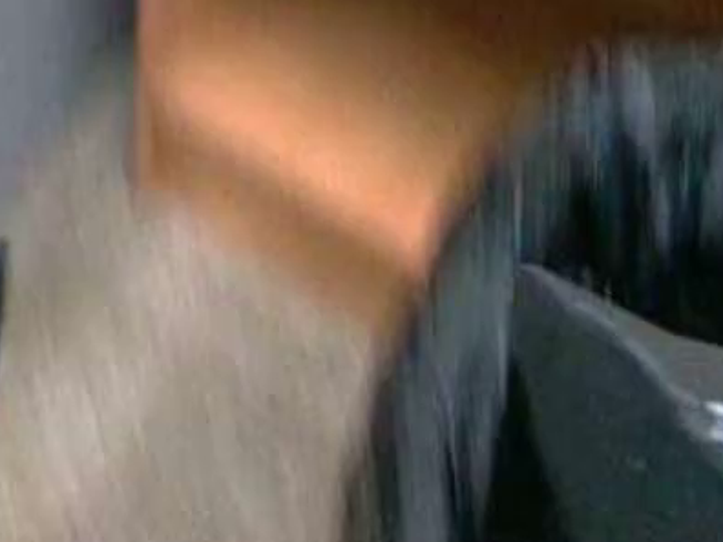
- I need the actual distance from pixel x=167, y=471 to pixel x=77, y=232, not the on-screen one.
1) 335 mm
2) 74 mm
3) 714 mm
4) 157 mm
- 4)
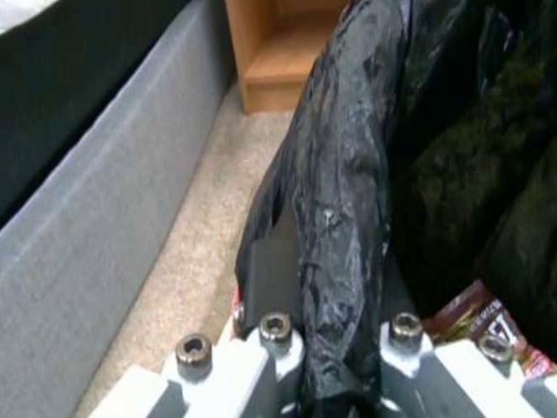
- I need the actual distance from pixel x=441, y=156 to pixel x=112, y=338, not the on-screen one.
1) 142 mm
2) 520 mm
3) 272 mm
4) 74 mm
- 2)
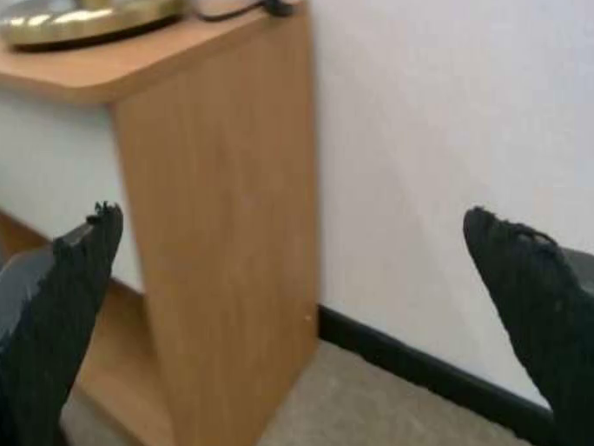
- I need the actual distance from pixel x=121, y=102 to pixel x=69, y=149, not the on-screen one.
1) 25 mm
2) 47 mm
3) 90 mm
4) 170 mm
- 3)
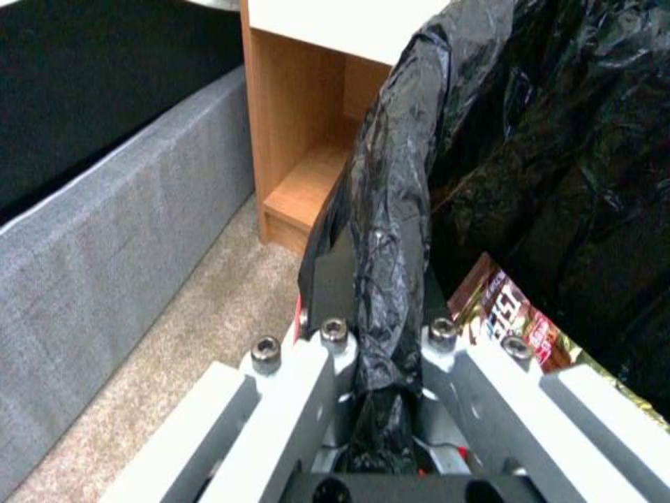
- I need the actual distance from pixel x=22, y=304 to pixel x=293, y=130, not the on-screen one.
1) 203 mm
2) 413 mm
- 2)
